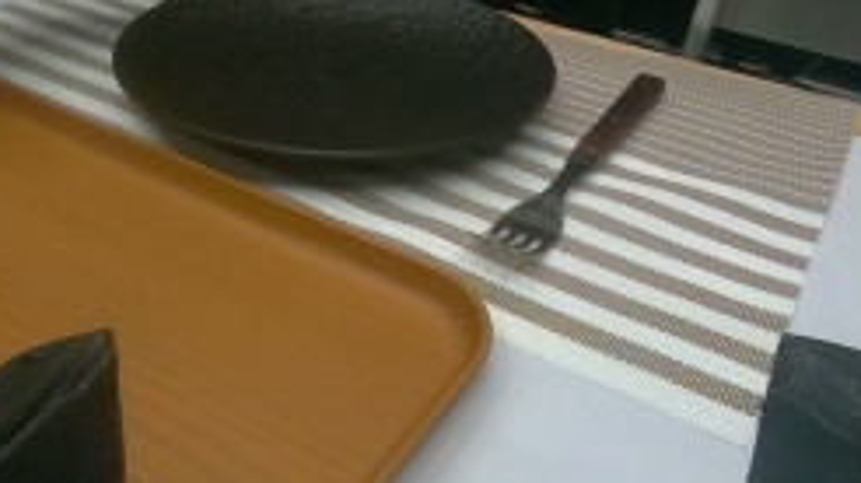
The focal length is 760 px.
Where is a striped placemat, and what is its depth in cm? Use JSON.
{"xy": [652, 306], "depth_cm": 26.8}
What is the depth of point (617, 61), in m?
0.426
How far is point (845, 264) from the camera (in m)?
0.293
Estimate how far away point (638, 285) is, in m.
0.276
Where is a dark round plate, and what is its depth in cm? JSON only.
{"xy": [295, 64], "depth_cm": 38.2}
